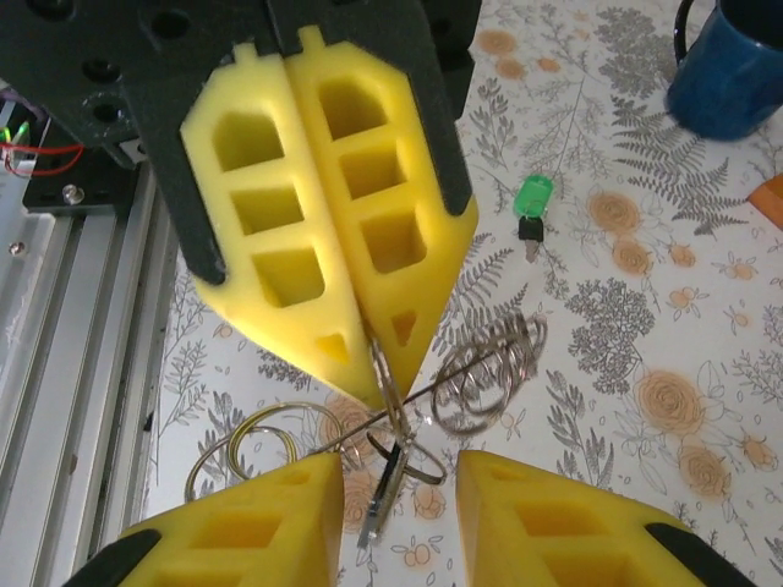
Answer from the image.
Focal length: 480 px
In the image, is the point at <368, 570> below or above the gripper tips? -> Below.
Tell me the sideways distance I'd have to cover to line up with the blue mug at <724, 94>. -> 26.2 cm to the right.
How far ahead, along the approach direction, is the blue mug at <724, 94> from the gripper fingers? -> 33.2 cm.
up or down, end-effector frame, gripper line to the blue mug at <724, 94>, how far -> 5.6 cm up.
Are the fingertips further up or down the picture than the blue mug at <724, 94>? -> Down.
